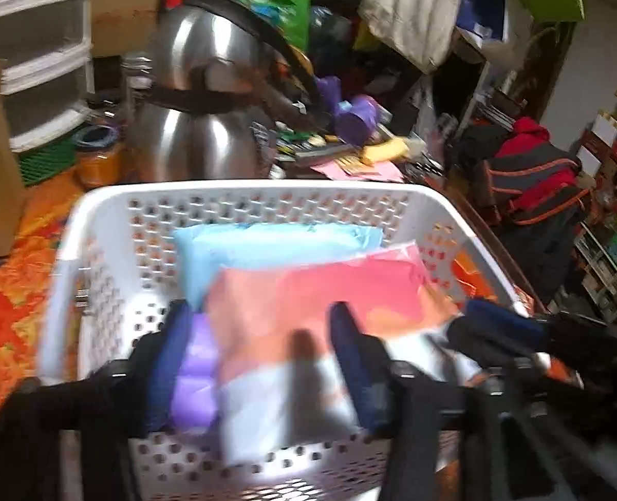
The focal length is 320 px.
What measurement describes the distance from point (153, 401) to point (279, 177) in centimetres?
38.2

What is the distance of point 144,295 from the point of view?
0.828 ft

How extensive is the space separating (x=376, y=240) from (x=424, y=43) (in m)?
0.609

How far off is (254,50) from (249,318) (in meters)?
0.221

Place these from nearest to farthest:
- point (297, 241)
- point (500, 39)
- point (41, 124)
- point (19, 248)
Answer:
1. point (297, 241)
2. point (19, 248)
3. point (41, 124)
4. point (500, 39)

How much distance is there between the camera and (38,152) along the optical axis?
29.2 cm

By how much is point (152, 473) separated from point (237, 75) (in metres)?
0.321

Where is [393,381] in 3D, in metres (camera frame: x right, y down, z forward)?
(0.025, 0.036, 0.081)

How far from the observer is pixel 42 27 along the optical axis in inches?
7.67

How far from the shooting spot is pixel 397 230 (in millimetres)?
305

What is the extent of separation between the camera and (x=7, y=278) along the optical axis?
0.719 feet

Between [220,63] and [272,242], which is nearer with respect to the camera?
[272,242]

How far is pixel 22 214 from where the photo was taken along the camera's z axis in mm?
275

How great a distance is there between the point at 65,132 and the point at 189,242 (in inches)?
12.88

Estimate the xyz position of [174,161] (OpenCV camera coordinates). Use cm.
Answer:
(-11.8, -7.9, 25.5)

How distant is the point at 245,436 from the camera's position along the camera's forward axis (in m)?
0.119

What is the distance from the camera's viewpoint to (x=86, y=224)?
0.160 meters

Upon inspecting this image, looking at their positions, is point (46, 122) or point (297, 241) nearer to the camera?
point (297, 241)

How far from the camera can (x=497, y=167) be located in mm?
681

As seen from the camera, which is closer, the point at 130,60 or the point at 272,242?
the point at 272,242

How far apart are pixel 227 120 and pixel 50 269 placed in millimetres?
241

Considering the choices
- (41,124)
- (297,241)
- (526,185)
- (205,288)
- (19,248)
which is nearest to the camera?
(205,288)

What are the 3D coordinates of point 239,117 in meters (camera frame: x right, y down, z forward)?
(-0.060, -0.121, 0.265)
